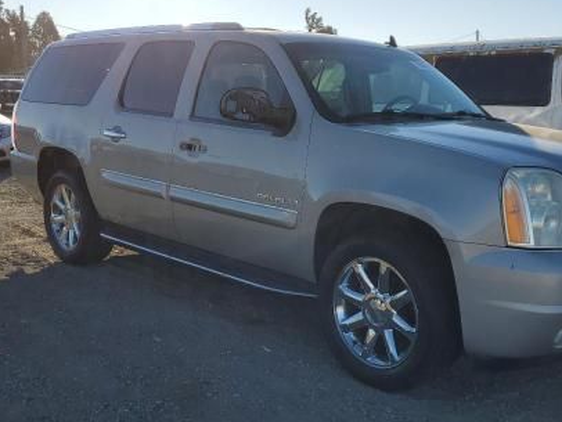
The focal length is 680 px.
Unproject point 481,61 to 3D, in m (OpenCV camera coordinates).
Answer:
(2.24, -1.67, 7.55)

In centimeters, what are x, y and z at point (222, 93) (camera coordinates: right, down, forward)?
(-38, -76, 443)

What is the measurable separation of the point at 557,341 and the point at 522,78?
15.4ft

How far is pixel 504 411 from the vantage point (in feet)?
11.1

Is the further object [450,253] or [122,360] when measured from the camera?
[122,360]

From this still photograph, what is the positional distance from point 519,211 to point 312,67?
167cm

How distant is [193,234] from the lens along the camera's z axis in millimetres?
4597

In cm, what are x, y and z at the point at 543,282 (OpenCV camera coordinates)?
(114, 31, 293)

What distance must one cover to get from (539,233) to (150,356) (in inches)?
88.6

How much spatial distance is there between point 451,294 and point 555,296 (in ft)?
1.69

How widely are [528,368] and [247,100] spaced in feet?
7.22

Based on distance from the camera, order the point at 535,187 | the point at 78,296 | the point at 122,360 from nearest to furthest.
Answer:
the point at 535,187 → the point at 122,360 → the point at 78,296

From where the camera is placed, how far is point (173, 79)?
15.6 ft

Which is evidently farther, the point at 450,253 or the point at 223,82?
the point at 223,82

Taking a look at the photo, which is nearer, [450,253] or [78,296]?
[450,253]

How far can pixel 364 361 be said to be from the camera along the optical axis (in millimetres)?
3601

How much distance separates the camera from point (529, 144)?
343 cm

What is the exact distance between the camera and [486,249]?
3040mm

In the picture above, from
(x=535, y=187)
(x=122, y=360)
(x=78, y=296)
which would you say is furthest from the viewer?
(x=78, y=296)

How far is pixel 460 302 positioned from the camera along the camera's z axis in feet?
10.4

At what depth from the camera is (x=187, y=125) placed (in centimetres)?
451

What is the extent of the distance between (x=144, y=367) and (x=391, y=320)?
1.39 meters

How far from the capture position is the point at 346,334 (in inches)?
146
